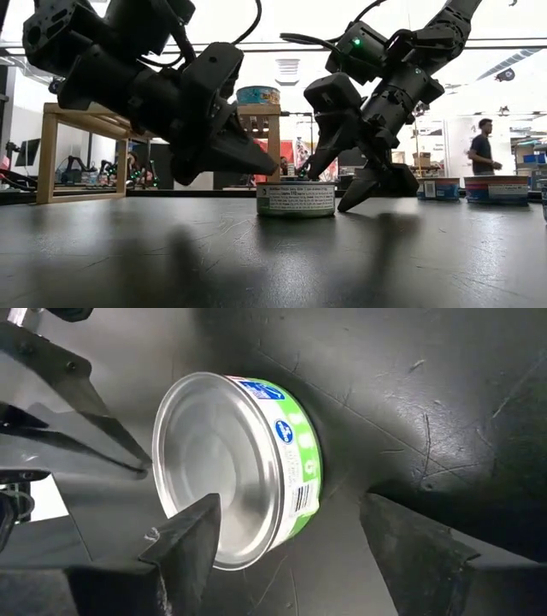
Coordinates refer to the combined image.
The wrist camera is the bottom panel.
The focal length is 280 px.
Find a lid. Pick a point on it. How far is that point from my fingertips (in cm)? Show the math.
Where the fingertips would meet: at (298, 508), depth ≈ 10.9 cm
Lid: at (213, 454), depth ≈ 11.7 cm
Forward = object depth − fingertip depth = 11.7 − 10.9 = 0.8 cm
Right of the fingertips ≈ -3.4 cm
Down from the fingertips ≈ -2.1 cm
Distance = √(forward² + right² + down²) = √(0.8² + (-3.4)² + (-2.1)²) = 4.1 cm
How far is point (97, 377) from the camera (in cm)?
26.7
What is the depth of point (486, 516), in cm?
8.7
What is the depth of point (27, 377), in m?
0.116
